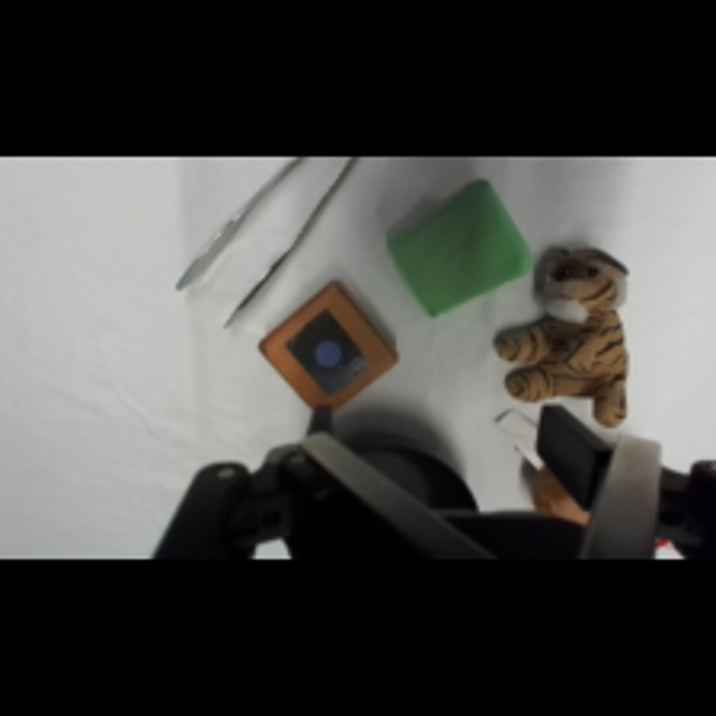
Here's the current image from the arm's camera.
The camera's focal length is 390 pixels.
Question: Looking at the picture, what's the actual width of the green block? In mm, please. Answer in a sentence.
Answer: It's about 93 mm across.

